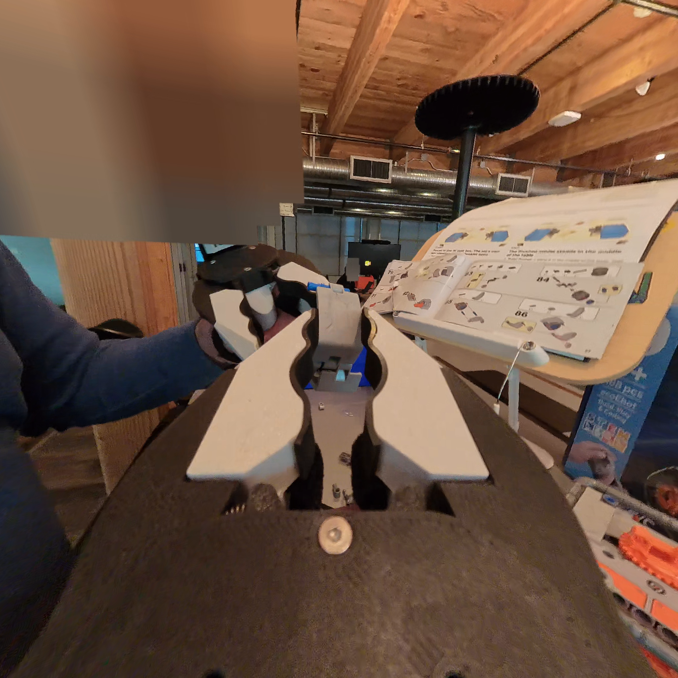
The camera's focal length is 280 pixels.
<question>For this image, is the camera closer to the spot at pixel 97,651 or not, when compared with the spot at pixel 467,269? Write 1 for yes and 0 for no.</question>
<answer>1</answer>
<question>Give me the range from the camera to the spot at pixel 423,47. Give it in m.</question>
<answer>2.85 meters, roughly.</answer>
<question>I want to know how far the spot at pixel 358,27 is from the camera. Give it in m.</question>
<answer>Looks like 2.60 meters.</answer>
<question>camera to the spot at pixel 71,475 distance pls
Give it in m.</question>
<answer>1.63 meters.</answer>
<question>Not the pixel distance, the real one: how far is the spot at pixel 324,55 from the spot at pixel 71,475 (m)?</question>
<answer>roughly 4.26 meters</answer>
<question>Distance from camera: which is greater, the spot at pixel 324,55 or the spot at pixel 670,526?</question>
<answer>The spot at pixel 324,55, by depth.</answer>
<question>In three-dimensional space, how far apart are the spot at pixel 467,269 and the spot at pixel 423,47 (m)?</question>
<answer>It comes to 3.77 meters.</answer>
